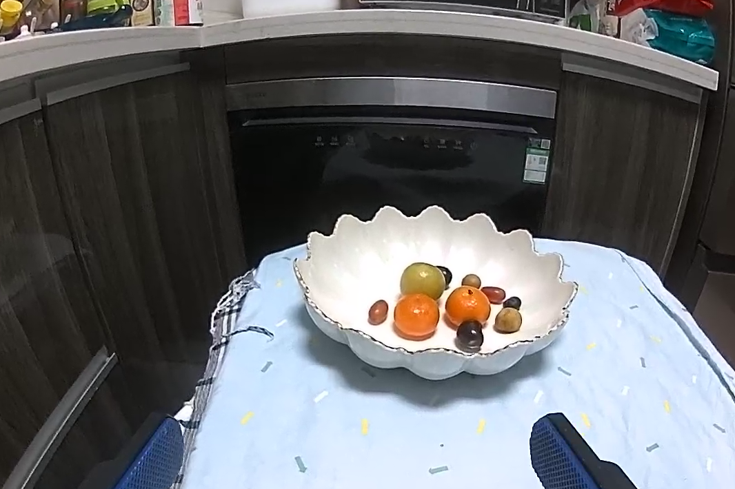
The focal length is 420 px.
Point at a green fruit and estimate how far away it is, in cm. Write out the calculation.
Pixel: (422, 280)
Opposite edges: (401, 277), (445, 283)
Span in pixels = sqrt((445 - 401)**2 + (283 - 277)**2) = 44 px
Real span ~ 4.7 cm
Depth = focal length * real span / span in pixels = 420 * 4.7 / 44 = 44.9 cm
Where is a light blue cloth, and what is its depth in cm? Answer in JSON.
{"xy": [396, 482], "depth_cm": 28.3}
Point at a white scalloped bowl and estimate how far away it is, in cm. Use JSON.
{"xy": [527, 268], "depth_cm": 45.8}
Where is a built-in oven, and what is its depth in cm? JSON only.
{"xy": [389, 158], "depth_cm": 71.2}
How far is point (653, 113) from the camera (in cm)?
57.8
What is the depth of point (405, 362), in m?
0.327
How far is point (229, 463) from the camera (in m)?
0.291
